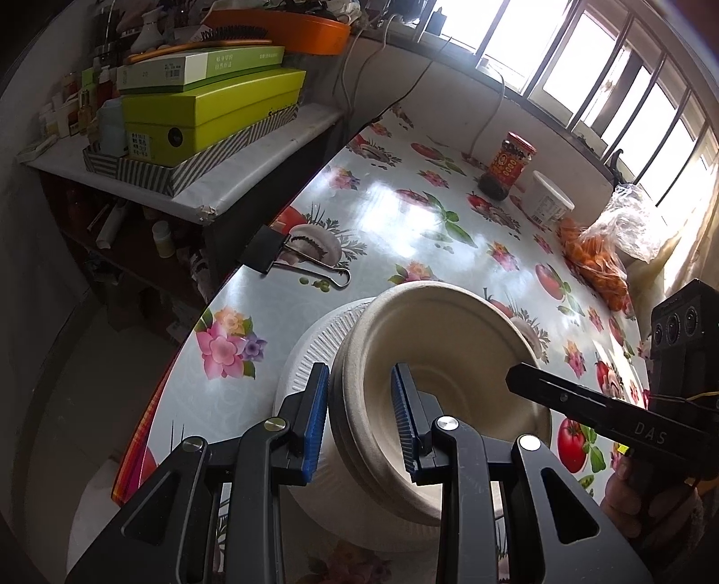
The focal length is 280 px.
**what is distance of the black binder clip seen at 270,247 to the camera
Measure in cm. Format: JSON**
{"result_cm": 23.4}

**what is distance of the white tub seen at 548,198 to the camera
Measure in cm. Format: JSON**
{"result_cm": 42.8}

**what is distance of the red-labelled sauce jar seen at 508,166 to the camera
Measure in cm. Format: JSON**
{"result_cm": 40.9}

